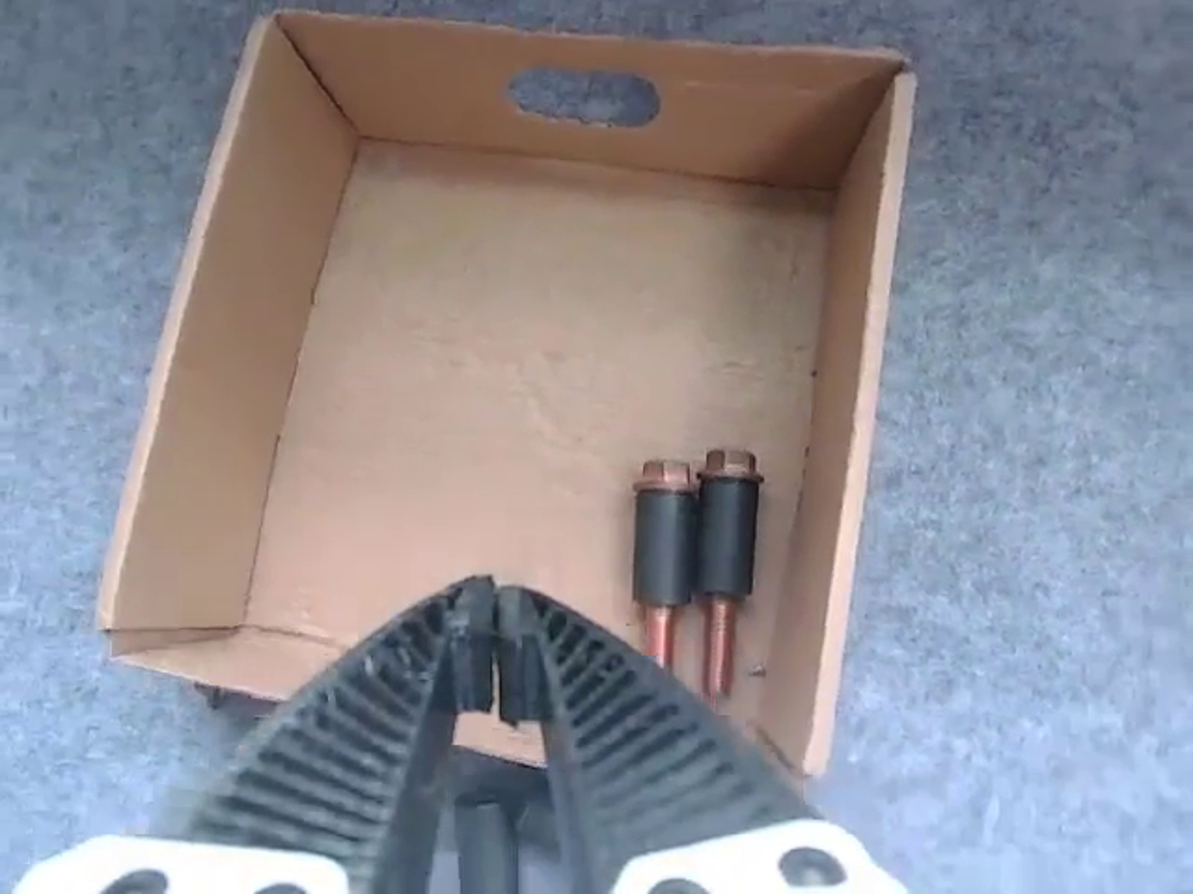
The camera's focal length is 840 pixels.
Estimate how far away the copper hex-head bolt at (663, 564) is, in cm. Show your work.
True size ~ 1.8 cm
Edge pixels: (634, 564), (694, 564)
Apparent size = 694 - 634 = 60 px
Distance from the camera = focal length * true size / apparent size = 840 * 1.8 / 60 = 25.2 cm
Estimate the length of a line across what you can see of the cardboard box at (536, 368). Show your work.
True size ~ 18.9 cm
Edge pixels: (169, 318), (872, 415)
Apparent size = sqrt((872 - 169)**2 + (415 - 318)**2) = 710 px
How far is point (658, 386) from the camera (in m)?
0.282
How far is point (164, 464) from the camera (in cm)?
23.7
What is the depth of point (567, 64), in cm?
25.3
